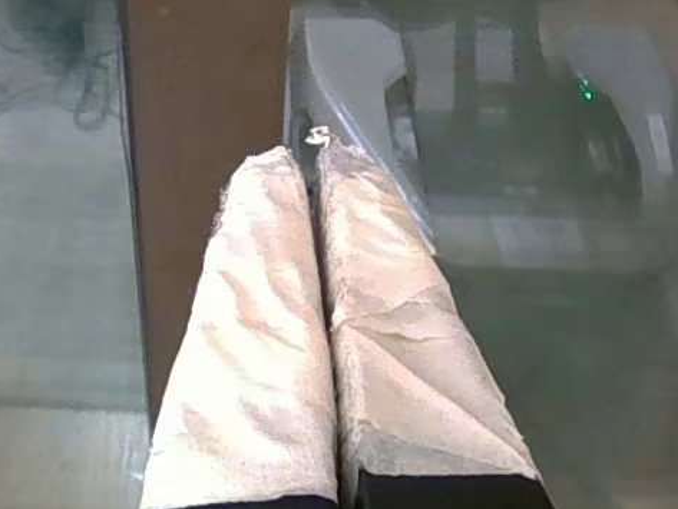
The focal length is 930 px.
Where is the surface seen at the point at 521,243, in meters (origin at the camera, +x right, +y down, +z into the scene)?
(0.124, -0.009, 0.668)

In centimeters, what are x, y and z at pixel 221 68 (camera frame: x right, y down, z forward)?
(-6.3, -9.9, 48.5)

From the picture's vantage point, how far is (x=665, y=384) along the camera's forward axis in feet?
2.608

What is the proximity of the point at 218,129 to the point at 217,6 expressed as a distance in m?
0.077

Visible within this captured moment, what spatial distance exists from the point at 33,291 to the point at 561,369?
42.2cm

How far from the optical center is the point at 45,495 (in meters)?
0.863

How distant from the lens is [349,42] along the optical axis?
0.537m

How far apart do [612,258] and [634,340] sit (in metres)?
0.097

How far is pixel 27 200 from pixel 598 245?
39.3 cm

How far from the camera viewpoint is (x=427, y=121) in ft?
1.927

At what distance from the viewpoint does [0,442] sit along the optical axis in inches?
31.33

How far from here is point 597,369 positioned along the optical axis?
78.0cm

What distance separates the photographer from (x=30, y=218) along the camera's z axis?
0.603 metres

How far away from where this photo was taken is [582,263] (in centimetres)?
68.7

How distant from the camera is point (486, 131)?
596 millimetres

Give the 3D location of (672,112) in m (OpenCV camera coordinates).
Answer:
(0.202, -0.088, 0.596)
